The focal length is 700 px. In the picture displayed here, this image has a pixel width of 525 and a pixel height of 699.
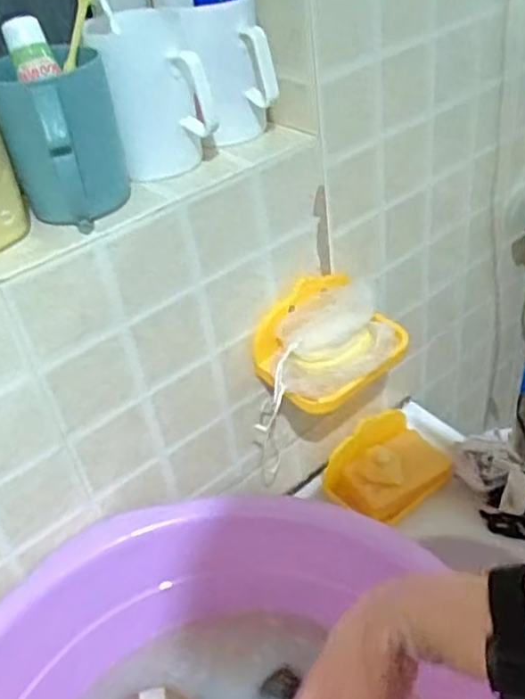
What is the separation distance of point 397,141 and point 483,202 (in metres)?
0.173

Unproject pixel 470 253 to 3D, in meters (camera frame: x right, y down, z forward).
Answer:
(0.250, -0.115, 0.824)

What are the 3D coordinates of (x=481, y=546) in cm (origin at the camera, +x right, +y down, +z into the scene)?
(23.3, 20.9, 73.0)

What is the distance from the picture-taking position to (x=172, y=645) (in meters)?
0.614

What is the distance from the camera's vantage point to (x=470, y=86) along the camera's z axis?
0.695 m

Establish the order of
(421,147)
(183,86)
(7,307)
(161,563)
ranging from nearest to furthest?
(7,307) < (183,86) < (161,563) < (421,147)

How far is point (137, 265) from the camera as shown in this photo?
1.757 ft

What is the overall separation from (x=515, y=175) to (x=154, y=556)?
575mm

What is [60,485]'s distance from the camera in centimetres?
56.9

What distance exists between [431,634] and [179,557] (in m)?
0.278

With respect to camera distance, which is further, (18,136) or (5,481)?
(5,481)

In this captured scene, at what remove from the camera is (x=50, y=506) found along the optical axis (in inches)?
22.50

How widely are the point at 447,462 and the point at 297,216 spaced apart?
1.123 feet

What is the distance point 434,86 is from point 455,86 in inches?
1.12

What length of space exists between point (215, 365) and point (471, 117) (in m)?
0.377

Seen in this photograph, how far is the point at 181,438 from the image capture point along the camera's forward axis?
64.1cm

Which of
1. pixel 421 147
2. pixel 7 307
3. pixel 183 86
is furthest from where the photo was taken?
pixel 421 147

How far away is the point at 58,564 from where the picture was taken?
1.940 feet

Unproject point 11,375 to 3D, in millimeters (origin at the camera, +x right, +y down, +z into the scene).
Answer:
(-180, 19, 507)

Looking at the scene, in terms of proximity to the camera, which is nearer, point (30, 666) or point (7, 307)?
point (7, 307)

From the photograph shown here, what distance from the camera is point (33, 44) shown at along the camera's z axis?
502 millimetres

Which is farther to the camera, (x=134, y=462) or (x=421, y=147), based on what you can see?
(x=421, y=147)

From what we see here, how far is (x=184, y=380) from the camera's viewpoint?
618 mm
